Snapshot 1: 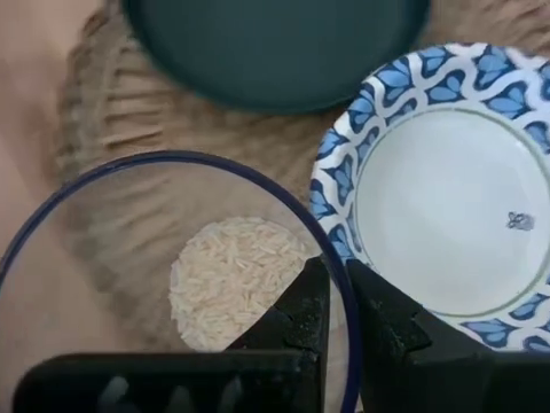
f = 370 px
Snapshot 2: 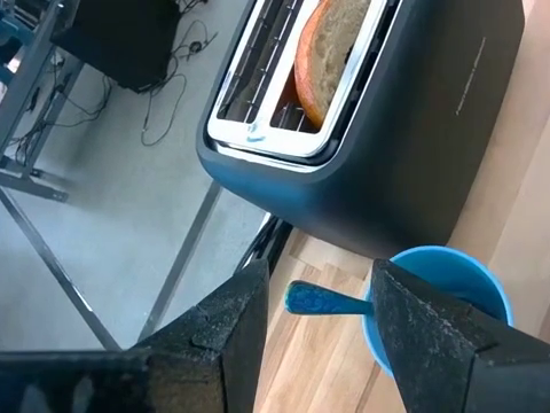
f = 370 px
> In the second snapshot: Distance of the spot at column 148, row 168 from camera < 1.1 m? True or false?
false
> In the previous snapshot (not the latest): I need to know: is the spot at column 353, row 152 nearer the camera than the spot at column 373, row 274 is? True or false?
false
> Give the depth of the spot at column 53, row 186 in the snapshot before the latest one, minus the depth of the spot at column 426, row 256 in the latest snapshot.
0.035 m
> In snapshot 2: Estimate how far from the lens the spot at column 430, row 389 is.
0.070 m
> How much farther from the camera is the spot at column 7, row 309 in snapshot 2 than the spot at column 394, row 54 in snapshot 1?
2.452 m
